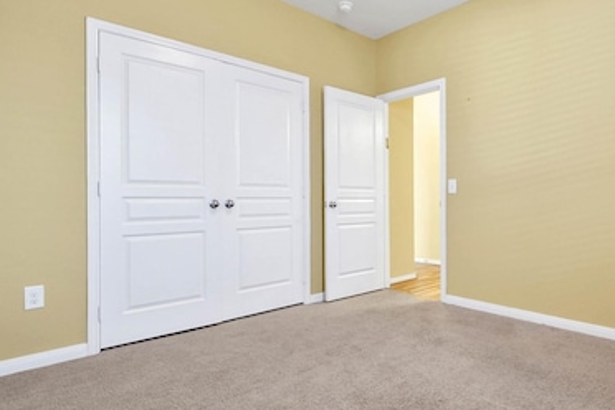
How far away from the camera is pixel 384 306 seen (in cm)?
326

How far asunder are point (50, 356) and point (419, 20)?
370 centimetres

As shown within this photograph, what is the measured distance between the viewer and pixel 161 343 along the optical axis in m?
2.70

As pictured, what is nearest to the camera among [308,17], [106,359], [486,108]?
[106,359]

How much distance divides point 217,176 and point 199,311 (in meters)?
0.99

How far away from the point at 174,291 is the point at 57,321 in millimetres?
625

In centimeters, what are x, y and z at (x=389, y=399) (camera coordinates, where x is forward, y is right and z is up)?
(170, 39, -88)

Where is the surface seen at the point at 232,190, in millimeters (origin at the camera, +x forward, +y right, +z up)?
(3120, -517, 105)

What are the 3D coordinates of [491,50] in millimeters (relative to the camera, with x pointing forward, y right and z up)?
(2893, 1508, 1249)

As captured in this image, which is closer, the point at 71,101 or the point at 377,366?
the point at 377,366

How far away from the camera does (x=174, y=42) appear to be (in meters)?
2.89

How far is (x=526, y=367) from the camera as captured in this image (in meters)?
1.88

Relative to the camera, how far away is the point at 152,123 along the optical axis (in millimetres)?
2808

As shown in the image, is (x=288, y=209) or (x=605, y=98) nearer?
(x=605, y=98)

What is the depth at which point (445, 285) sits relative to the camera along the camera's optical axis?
3.26 m

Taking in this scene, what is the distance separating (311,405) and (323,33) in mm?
3137

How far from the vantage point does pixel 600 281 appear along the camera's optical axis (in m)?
2.21

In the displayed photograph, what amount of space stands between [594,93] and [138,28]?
3038 millimetres

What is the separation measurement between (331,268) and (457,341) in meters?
1.45

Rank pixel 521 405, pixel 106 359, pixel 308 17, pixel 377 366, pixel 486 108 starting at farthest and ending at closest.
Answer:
pixel 308 17, pixel 486 108, pixel 106 359, pixel 377 366, pixel 521 405

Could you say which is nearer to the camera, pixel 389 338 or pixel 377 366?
pixel 377 366

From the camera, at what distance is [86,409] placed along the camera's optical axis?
1891 mm

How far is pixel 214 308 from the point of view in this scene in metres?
3.03
